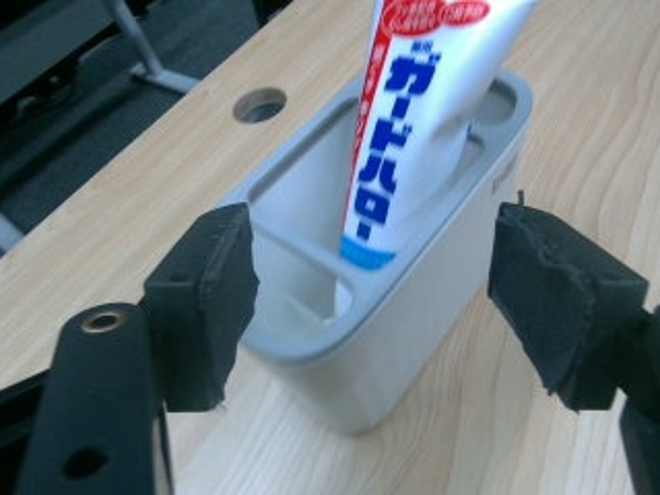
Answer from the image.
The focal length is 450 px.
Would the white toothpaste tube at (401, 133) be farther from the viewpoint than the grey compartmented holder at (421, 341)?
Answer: no
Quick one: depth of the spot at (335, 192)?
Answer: ~203 mm
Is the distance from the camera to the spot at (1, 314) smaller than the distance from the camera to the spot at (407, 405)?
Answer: no
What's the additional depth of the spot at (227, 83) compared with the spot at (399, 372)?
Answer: ~234 mm
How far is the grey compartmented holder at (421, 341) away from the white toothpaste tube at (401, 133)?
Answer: ~100 mm
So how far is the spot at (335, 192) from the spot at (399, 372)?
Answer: ~86 mm
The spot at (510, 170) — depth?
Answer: ~188 mm
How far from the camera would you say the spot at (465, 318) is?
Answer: ~245 mm
